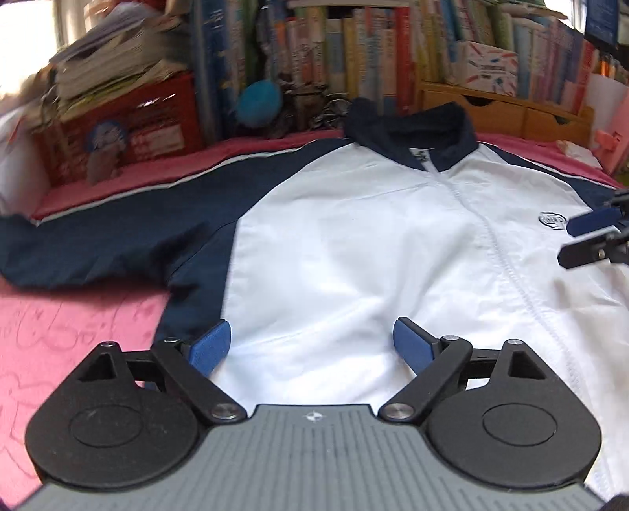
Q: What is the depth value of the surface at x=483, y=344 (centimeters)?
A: 13.4
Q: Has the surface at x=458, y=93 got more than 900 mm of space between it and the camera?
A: no
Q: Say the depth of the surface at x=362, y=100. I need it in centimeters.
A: 33.2
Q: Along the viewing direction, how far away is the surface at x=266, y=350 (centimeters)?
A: 13.8
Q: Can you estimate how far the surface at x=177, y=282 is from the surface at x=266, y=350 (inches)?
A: 2.9
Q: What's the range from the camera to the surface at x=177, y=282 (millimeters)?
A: 168
